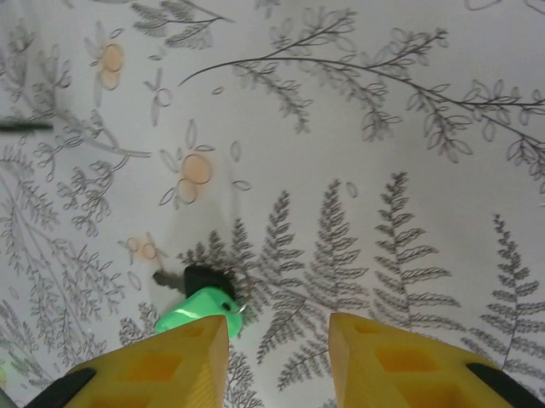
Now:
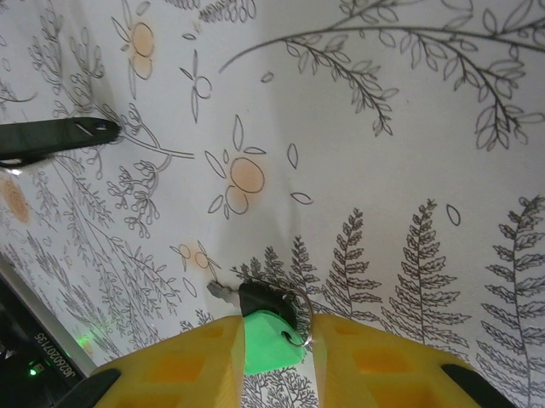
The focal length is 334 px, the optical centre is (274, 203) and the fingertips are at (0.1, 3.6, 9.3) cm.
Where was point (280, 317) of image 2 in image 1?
[221, 290]
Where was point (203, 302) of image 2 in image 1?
[147, 293]
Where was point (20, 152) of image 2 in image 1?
out of view
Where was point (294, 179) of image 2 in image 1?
[236, 170]
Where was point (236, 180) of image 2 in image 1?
[187, 174]
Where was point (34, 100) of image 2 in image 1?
out of view
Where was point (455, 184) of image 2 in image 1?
[351, 166]
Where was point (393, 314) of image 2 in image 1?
[313, 276]
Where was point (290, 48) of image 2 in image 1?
[236, 69]
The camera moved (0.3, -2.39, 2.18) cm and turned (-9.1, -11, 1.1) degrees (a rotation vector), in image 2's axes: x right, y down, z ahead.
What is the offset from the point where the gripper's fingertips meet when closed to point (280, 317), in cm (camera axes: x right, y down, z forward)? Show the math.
Match in image 1: (221, 290)
Lens distortion: small
Without the rotation = (221, 290) rotated by (9.1, 11, -1.1) degrees = (287, 235)
Disparity in y = 235 - 317 = -82 px
Pixels from centre = 235 - 203 = 32 px
Depth = (focal length · move down - pixels from centre · move ahead) / disparity = (334 · (-2.39) - 32 · 2.18) / (-82) = (-798.26 - 69.76) / (-82) = -868.02 / (-82) = 10.6 cm
Right of the camera = (x - centre x) · depth / focal length = (280 - 274) · 10.6 / 334 = 0.2 cm
Down from the camera = (y - centre y) · depth / focal length = (317 - 203) · 10.6 / 334 = 3.6 cm
Offset = (right, down, depth) - fingertips = (0.2, 3.6, 10.6) - (0.1, 3.6, 9.3) = (0.1, 0.0, 1.3) cm
Is that point where the fingertips would close? maybe
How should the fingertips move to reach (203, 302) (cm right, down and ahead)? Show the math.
Match in image 1: (147, 293)
Lens distortion: small
Without the rotation = (147, 293) rotated by (9.1, 11, -1.1) degrees = (220, 236)
Disparity in y = 236 - 302 = -66 px
Pixels from centre = 236 - 203 = 33 px
Depth = (focal length · move down - pixels from centre · move ahead) / disparity = (334 · (-2.39) - 33 · 2.18) / (-66) = (-798.26 - 71.94) / (-66) = -870.2 / (-66) = 13.2 cm
Right of the camera = (x - centre x) · depth / focal length = (203 - 274) · 13.2 / 334 = -2.8 cm
Down from the camera = (y - centre y) · depth / focal length = (302 - 203) · 13.2 / 334 = 3.9 cm
Offset = (right, down, depth) - fingertips = (-2.8, 3.9, 13.2) - (0.1, 3.6, 9.3) = (-2.9, 0.3, 3.9) cm
Is that point where the fingertips would close? no
